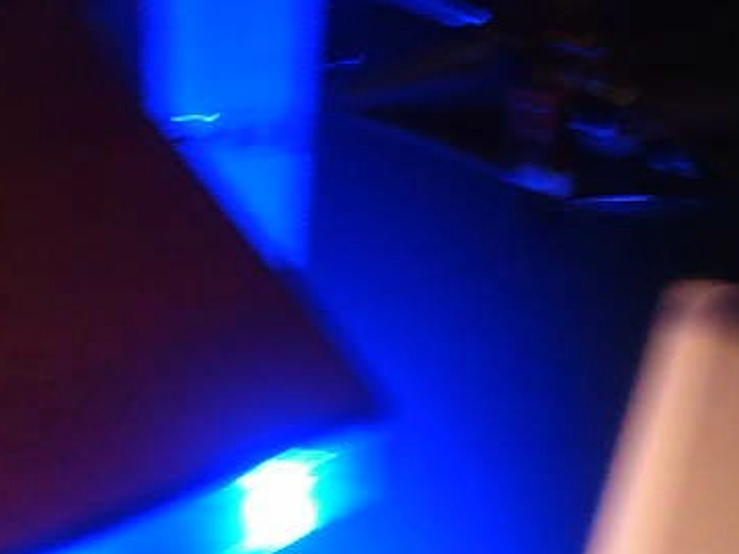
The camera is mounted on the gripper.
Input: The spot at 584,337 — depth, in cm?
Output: Depth: 151.3 cm.
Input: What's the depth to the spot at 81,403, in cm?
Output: Roughly 34.5 cm.
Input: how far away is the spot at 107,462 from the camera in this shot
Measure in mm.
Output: Around 327 mm.
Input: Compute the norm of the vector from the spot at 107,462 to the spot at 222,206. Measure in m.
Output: I get 0.149 m.
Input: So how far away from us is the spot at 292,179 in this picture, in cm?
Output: Close to 79.9 cm.
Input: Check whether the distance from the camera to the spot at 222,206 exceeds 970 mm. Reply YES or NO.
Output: NO.
